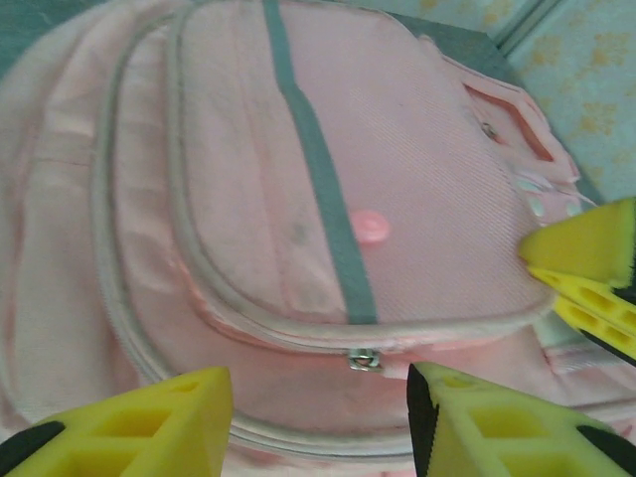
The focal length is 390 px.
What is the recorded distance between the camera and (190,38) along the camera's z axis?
0.633ft

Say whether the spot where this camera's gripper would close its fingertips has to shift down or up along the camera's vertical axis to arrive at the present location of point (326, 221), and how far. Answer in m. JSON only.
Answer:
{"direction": "up", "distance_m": 0.041}

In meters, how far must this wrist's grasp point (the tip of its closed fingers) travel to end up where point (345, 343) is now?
0.030

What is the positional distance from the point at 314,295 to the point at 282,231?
2.7 centimetres

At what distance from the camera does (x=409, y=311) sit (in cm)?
13.6

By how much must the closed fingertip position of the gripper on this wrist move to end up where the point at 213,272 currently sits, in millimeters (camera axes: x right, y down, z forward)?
(-33, -24, 31)

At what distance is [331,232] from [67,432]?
97mm

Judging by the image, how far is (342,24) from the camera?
0.798 feet

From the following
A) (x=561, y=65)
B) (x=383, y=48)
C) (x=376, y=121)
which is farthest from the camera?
(x=561, y=65)

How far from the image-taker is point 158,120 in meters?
0.174

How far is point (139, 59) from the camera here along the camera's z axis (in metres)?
0.192

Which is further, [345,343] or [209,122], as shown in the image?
[209,122]

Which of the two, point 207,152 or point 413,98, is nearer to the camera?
point 207,152

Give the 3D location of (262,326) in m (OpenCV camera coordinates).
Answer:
(-0.015, 0.026, 0.119)

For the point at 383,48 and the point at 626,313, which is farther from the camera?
the point at 383,48

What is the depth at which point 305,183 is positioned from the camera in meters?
0.151

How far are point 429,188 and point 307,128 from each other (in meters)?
0.060

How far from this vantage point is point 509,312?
142 millimetres

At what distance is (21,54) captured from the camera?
27.4 centimetres

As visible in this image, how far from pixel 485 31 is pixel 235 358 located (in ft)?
2.354

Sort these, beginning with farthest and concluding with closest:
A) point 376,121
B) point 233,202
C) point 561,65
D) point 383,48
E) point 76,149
point 561,65, point 383,48, point 376,121, point 76,149, point 233,202

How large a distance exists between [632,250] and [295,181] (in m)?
0.115

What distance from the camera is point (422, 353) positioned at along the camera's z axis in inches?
5.75

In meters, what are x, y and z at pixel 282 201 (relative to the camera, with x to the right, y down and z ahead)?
(-0.011, -0.014, 0.146)

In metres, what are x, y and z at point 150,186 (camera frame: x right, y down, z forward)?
(-0.066, -0.022, 0.157)

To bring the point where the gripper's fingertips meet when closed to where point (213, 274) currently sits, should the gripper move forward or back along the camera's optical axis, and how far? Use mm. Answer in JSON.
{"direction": "forward", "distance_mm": 30}

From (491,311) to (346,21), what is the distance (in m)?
0.199
